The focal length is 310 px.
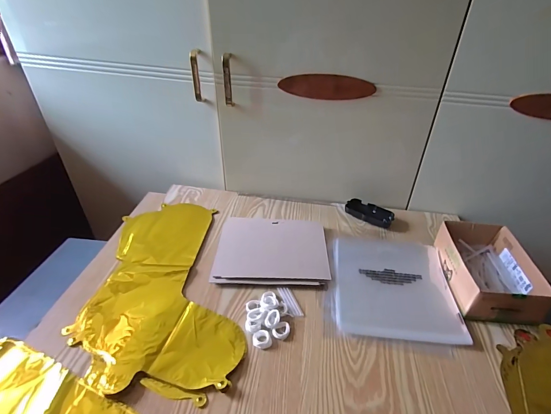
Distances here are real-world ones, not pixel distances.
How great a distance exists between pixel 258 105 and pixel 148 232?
1.172 ft

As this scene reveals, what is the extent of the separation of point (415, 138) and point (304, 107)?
25.9 cm

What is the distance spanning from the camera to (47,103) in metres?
0.83

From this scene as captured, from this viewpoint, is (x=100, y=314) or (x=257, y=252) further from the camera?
(x=257, y=252)

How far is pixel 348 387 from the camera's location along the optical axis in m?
0.42

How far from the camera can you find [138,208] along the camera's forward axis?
2.431 feet

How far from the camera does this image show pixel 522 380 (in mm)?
421

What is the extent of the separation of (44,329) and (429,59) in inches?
32.26

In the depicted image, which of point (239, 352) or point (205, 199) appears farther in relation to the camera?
point (205, 199)

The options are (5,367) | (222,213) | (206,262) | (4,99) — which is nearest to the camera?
(5,367)

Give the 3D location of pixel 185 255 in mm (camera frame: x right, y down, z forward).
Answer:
(-171, 94, 610)

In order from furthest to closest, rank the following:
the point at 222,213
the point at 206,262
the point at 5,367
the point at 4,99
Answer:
the point at 4,99
the point at 222,213
the point at 206,262
the point at 5,367

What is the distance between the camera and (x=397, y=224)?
0.70m

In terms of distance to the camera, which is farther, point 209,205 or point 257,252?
point 209,205

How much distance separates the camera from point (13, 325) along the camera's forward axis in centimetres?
54.7

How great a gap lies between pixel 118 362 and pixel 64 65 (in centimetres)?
74.5

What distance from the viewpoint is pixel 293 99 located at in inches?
26.41

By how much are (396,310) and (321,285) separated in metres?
0.13

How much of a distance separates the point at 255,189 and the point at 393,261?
0.37 meters

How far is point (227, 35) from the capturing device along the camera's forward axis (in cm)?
60.3

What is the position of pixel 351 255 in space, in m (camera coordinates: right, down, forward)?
(0.152, 0.095, 0.604)

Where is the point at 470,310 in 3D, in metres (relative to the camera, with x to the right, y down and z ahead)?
(0.319, 0.169, 0.485)

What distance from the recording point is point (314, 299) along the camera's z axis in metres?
0.54
